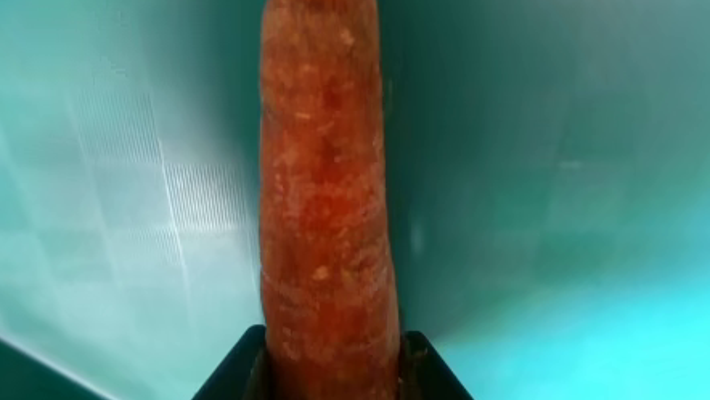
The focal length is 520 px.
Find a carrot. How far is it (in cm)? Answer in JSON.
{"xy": [328, 272], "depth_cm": 7.1}
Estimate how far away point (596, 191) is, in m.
0.086
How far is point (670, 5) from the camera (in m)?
0.071
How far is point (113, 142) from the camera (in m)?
0.084
